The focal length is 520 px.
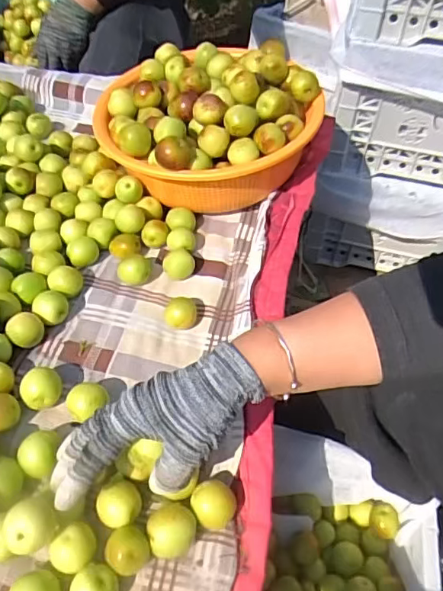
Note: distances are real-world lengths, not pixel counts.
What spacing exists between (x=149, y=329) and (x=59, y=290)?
0.099 meters

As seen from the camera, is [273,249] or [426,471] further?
[273,249]

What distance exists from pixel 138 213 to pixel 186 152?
3.42 inches

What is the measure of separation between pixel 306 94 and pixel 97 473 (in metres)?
0.446

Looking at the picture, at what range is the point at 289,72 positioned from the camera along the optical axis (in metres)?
0.583

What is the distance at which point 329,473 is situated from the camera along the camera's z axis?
589 mm

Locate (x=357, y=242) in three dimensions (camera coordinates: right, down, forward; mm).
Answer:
(268, -105, 1012)

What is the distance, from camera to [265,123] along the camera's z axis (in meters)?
0.533

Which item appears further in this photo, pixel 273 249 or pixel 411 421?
pixel 273 249

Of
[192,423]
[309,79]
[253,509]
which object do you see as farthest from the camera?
[309,79]

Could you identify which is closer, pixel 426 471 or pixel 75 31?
pixel 426 471

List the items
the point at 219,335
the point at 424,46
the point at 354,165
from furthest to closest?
1. the point at 354,165
2. the point at 424,46
3. the point at 219,335

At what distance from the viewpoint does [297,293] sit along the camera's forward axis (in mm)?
1012

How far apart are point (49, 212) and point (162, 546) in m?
0.361

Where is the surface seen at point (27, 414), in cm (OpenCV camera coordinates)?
(-16.4, 10.1, 44.7)

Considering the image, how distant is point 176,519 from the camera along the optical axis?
0.384m

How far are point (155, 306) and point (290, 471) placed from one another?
9.51 inches

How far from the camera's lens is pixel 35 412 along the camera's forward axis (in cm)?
44.9

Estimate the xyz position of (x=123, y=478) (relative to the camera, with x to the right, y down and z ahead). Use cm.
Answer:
(-7.5, 14.0, 40.4)

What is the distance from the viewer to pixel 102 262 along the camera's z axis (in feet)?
1.835

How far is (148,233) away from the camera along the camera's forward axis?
22.09 inches

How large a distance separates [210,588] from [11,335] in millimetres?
271

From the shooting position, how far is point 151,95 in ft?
1.905
